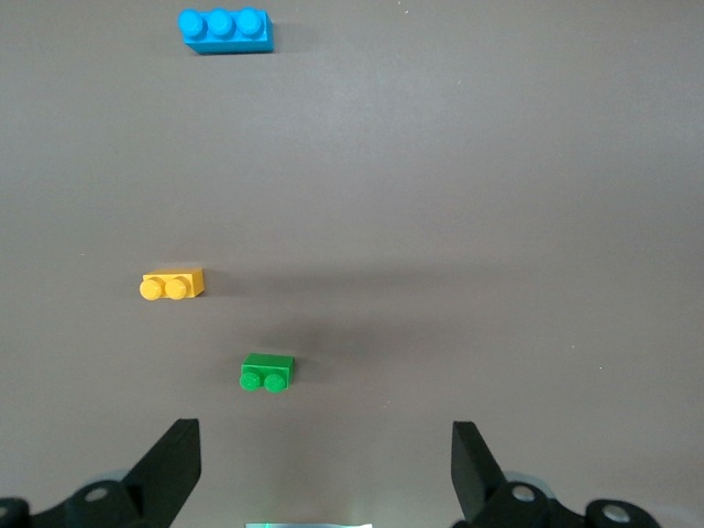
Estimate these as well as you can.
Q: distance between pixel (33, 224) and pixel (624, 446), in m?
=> 0.880 m
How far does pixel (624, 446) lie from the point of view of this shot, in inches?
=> 24.6 in
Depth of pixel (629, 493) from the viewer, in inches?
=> 25.2 in
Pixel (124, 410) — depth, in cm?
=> 61.0 cm
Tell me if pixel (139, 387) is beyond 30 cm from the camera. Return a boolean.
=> true
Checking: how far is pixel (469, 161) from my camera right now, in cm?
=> 53.7 cm
